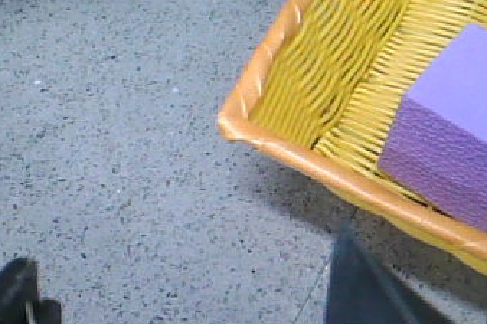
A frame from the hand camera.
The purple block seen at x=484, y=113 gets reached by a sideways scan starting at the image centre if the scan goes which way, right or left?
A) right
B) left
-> A) right
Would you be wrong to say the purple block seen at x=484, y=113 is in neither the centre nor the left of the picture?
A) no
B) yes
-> A) no
